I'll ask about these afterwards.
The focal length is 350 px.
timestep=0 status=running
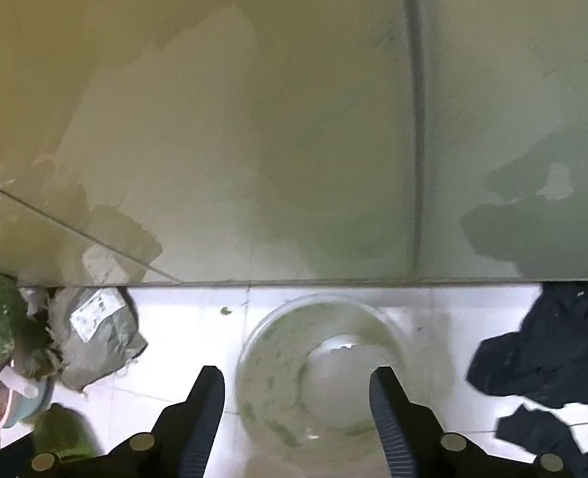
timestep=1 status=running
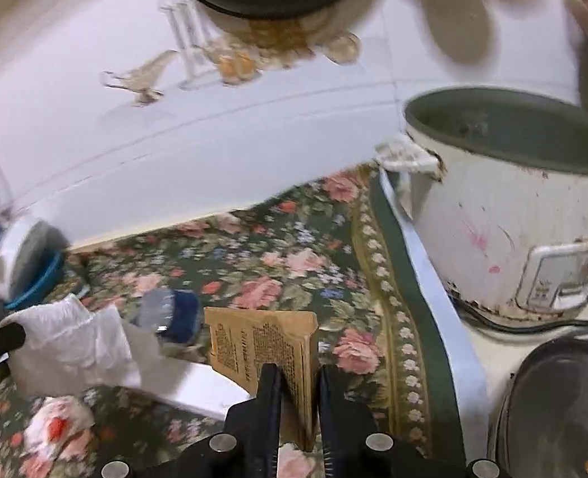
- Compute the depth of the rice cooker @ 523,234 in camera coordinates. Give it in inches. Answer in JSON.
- {"value_in": 9.0}
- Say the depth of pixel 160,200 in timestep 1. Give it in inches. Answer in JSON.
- {"value_in": 21.8}
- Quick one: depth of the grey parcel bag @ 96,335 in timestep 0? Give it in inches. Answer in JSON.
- {"value_in": 21.0}
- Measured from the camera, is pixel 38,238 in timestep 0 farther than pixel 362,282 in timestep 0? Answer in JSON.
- {"value": false}
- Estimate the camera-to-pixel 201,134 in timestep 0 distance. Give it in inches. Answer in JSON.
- {"value_in": 6.9}
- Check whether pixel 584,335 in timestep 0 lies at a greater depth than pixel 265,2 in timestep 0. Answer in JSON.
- {"value": true}
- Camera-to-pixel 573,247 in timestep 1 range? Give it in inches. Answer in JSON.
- {"value_in": 8.7}
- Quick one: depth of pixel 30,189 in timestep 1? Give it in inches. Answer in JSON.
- {"value_in": 21.3}
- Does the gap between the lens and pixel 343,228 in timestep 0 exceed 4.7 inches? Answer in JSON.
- {"value": true}
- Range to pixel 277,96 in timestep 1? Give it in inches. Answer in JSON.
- {"value_in": 17.3}
